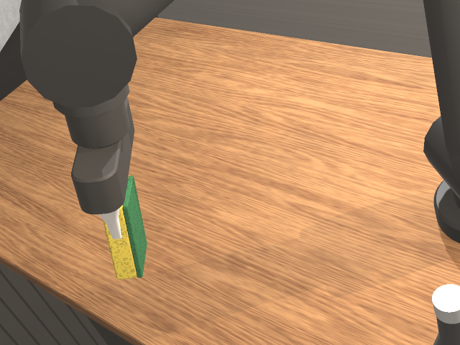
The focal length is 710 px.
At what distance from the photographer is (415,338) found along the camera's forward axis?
866 millimetres

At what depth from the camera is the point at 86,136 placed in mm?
715

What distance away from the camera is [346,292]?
0.950m

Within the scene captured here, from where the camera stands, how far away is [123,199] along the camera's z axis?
0.724 m

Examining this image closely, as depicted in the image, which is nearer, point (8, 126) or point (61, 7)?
point (61, 7)

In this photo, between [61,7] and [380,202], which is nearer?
[61,7]

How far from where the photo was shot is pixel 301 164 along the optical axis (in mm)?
1170

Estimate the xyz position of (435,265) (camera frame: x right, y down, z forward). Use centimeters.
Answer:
(27.0, 12.2, 93.5)

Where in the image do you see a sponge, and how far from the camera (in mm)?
(131, 238), 801 mm

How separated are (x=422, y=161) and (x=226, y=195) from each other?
0.317 m

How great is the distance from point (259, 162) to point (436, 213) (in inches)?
13.58

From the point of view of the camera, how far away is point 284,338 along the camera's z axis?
927mm

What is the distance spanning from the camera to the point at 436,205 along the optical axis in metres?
0.965

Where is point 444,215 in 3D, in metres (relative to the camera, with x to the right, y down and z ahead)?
(0.285, 0.058, 0.946)

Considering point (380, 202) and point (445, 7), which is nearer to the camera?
point (445, 7)

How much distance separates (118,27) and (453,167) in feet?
1.532

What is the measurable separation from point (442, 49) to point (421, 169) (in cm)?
32.5

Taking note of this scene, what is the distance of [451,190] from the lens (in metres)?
0.976
